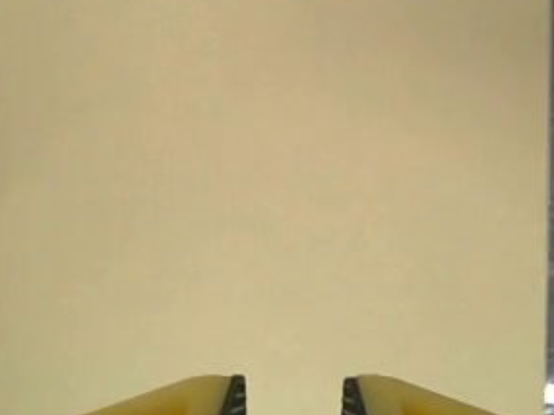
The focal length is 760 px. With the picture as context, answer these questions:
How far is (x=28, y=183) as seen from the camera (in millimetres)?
173

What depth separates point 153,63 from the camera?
16.3cm

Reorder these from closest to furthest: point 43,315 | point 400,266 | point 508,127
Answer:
1. point 508,127
2. point 400,266
3. point 43,315

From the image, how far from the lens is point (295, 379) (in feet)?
0.58

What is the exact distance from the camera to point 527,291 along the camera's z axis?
0.456 ft

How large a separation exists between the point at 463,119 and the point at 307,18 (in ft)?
0.13

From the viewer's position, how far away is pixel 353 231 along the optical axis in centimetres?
15.8

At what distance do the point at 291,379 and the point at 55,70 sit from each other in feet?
0.29

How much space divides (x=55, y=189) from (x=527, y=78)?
104 mm

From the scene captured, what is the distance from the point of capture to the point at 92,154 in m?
0.17

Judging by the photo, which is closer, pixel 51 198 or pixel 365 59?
pixel 365 59

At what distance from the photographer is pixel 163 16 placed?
16.3cm

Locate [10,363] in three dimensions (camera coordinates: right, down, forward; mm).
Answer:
(-62, 36, 183)

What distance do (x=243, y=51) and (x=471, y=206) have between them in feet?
0.19

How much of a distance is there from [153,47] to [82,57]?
0.02 metres

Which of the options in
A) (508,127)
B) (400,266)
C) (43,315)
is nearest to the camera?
(508,127)

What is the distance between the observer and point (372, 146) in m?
0.15

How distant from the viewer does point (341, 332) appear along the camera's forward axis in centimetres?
16.8

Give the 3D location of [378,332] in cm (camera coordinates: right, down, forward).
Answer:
(2.1, 2.6, 16.2)

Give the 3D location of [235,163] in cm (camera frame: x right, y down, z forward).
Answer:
(-0.9, -1.0, 16.6)

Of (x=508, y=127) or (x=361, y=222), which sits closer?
(x=508, y=127)

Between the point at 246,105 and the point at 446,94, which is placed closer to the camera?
the point at 446,94

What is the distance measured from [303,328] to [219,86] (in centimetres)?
5.7
